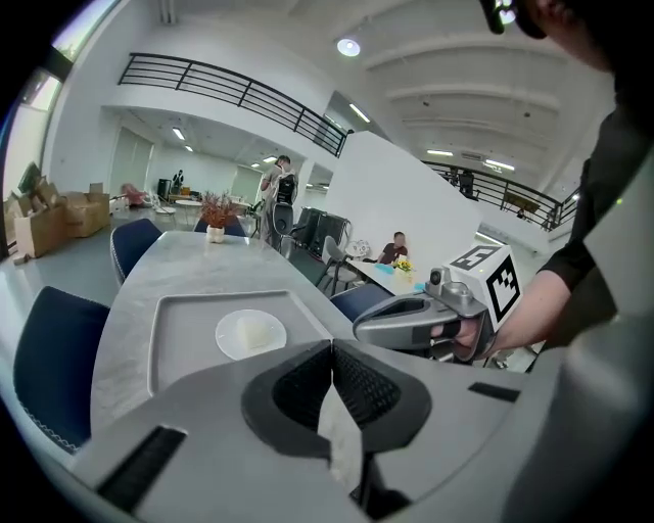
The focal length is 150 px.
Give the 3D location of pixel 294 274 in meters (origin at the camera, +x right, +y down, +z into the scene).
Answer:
(-0.160, 0.054, 0.717)

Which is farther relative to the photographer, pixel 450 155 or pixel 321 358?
pixel 450 155

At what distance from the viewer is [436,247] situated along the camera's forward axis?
235.8cm

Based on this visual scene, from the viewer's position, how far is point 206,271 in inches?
18.47

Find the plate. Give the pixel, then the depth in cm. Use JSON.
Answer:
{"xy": [250, 334], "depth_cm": 31.5}

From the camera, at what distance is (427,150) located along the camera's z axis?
5147 millimetres

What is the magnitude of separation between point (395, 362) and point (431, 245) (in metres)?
2.97

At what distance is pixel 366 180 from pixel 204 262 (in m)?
3.74

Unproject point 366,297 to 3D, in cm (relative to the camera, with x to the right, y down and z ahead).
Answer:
(17.9, 16.7, 71.6)

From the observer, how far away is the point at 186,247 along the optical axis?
55.1 centimetres

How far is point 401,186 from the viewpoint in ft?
9.21

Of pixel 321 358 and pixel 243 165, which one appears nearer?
pixel 321 358

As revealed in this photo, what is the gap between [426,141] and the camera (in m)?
4.89

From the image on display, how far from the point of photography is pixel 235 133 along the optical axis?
2.72m

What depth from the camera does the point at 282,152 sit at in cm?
362.7

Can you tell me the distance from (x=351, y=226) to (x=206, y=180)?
17.323 ft

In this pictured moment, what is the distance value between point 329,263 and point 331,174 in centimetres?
378.0

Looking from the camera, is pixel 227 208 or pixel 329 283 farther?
pixel 329 283
